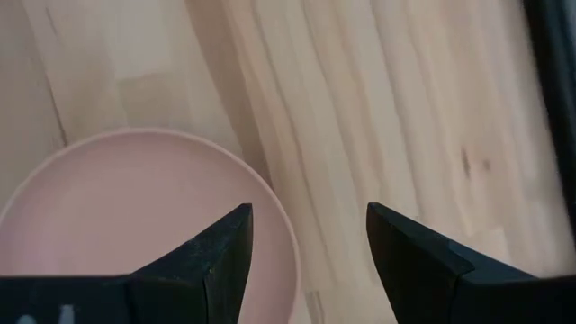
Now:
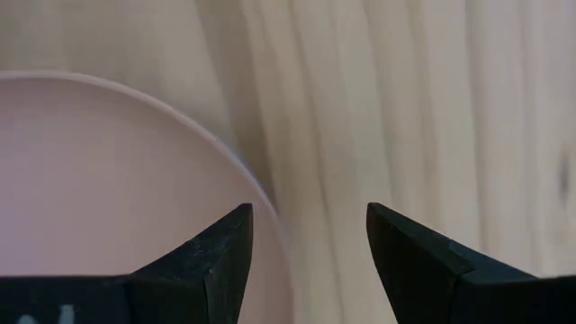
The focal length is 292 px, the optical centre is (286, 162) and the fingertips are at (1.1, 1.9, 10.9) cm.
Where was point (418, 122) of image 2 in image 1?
[366, 137]
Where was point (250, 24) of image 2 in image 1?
[246, 80]
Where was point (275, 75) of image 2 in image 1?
[267, 112]
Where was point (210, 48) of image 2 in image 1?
[221, 95]
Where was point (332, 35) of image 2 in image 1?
[302, 85]
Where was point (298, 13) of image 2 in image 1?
[277, 72]
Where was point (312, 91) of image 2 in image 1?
[293, 122]
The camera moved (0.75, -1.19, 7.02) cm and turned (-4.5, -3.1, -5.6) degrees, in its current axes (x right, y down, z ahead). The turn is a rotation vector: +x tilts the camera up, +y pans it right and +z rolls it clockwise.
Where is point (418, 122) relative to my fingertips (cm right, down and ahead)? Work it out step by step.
In image 1: (366, 137)
Lens distortion: small
Corrected for the turn = (366, 137) rotated by (4.5, 3.1, 5.6) degrees = (387, 122)
Shift in x = 387 - 418 = -31 px
Pixels from centre = 387 - 286 = 101 px
Depth = (focal length * move right - pixels from centre * move ahead) / shift = (292 * 0.75 - 101 * 7.02) / (-31) = (219 - 709.02) / (-31) = -490.02 / (-31) = 15.8 cm
Right of the camera = (x - centre x) * depth / focal length = (418 - 286) * 15.8 / 292 = 7.1 cm
Down from the camera = (y - centre y) * depth / focal length = (122 - 162) * 15.8 / 292 = -2.2 cm
From the fingertips = (right, down, depth) - fingertips = (7.1, -2.2, 15.8) - (1.1, 1.9, 10.9) = (6.0, -4.1, 4.9) cm
Between the fingers? no
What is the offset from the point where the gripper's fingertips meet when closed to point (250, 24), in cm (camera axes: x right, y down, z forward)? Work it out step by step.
In image 1: (246, 80)
Lens distortion: small
Corrected for the turn = (246, 80) rotated by (4.5, 3.1, 5.6) degrees = (271, 52)
Shift in y = 52 - 24 = 28 px
Pixels from centre = 52 - 162 = -110 px
Depth = (focal length * move down - pixels from centre * move ahead) / shift = (292 * (-1.19) - (-110) * 7.02) / 28 = (-347.48 - (-772.2)) / 28 = 424.72 / 28 = 15.2 cm
Right of the camera = (x - centre x) * depth / focal length = (250 - 286) * 15.2 / 292 = -1.9 cm
Down from the camera = (y - centre y) * depth / focal length = (24 - 162) * 15.2 / 292 = -7.2 cm
From the fingertips = (right, down, depth) - fingertips = (-1.9, -7.2, 15.2) - (1.1, 1.9, 10.9) = (-3.0, -9.1, 4.3) cm
Between the fingers? no
